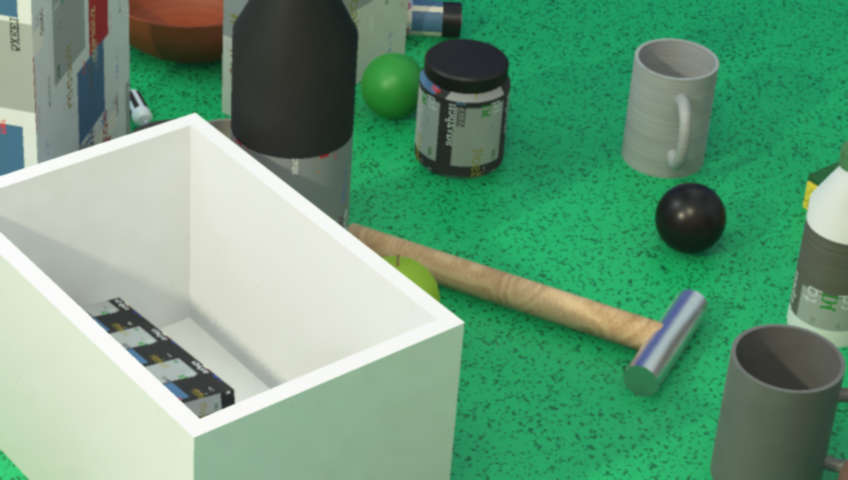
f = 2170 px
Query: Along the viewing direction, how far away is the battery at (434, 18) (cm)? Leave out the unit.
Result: 198
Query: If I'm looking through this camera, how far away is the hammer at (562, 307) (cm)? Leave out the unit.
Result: 162
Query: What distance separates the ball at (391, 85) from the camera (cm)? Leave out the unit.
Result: 184
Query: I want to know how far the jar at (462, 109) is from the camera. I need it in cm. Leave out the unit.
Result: 175
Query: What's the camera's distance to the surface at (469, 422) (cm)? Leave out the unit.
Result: 153
